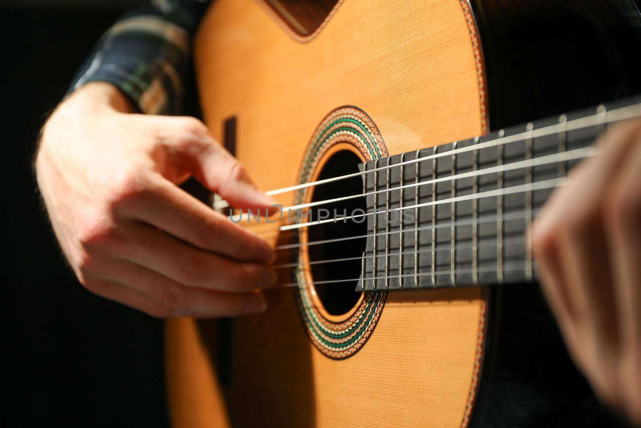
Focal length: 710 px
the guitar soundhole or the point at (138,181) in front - The point at (138,181).
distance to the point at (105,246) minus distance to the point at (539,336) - 3.0 in.
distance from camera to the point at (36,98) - 21.4 in.
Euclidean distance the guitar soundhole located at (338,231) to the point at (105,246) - 4.6 in.
